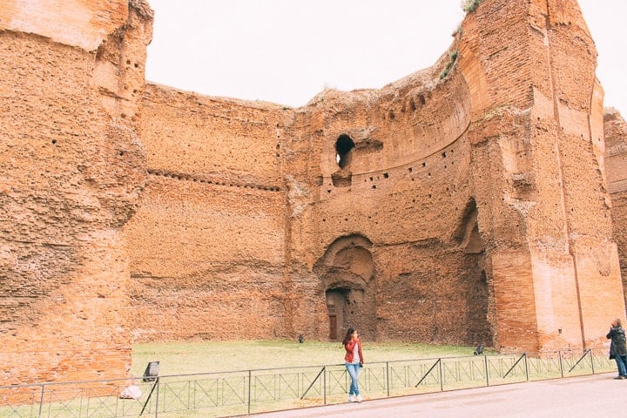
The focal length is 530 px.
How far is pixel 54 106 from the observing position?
811 centimetres

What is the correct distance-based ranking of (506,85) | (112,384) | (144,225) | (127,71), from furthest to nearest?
(144,225) > (506,85) > (127,71) > (112,384)

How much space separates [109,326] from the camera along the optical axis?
26.2 feet

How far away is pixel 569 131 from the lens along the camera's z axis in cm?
1350

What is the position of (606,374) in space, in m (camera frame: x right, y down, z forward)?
(4.94, 2.80, 8.89)

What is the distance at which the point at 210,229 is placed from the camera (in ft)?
60.4

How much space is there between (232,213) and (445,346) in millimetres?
8573

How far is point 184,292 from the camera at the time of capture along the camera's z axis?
17531mm

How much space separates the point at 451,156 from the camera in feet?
54.5

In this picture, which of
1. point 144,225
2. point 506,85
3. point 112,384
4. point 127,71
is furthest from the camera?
point 144,225

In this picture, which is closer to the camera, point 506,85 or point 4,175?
point 4,175

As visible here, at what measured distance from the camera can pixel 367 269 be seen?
19.4 meters

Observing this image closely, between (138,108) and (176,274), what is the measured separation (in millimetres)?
9068

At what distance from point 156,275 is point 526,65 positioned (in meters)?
12.5

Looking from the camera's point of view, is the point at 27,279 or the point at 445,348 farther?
the point at 445,348

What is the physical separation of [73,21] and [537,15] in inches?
425

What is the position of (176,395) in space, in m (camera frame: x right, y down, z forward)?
(-1.74, 2.37, 6.69)

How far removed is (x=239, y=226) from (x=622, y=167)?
13.9m

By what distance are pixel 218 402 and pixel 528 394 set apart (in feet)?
13.1

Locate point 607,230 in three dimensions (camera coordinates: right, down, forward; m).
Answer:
(7.72, 0.56, 13.85)

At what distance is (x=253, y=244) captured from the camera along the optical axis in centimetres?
1916

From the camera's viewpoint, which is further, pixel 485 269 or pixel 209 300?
pixel 209 300

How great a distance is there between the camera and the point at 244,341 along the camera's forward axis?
17.7 metres
